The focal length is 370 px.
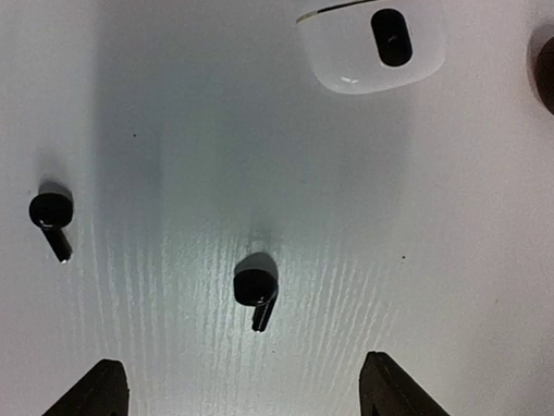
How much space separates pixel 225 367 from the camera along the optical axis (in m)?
0.167

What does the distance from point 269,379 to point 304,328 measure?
34 millimetres

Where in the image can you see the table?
[174,92]

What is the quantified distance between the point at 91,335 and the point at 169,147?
0.100m

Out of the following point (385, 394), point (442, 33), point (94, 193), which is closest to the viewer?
point (385, 394)

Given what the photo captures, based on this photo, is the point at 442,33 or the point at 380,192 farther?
the point at 380,192

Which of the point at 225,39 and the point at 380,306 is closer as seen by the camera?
the point at 225,39

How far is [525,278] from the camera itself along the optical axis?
169 millimetres

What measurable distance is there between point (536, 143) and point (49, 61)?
21.7 cm

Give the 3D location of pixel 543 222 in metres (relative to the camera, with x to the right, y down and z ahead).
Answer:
(0.138, 0.009, 0.161)

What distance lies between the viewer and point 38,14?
114 millimetres

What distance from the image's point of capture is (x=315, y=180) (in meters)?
0.144

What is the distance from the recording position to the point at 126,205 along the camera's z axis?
140mm

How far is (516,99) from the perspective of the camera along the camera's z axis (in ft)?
0.463

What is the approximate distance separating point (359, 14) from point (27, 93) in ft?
0.427

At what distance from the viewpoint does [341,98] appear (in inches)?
5.33

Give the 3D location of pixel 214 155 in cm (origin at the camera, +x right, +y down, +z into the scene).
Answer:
(-2.3, -2.0, 13.8)

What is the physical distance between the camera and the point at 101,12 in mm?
118
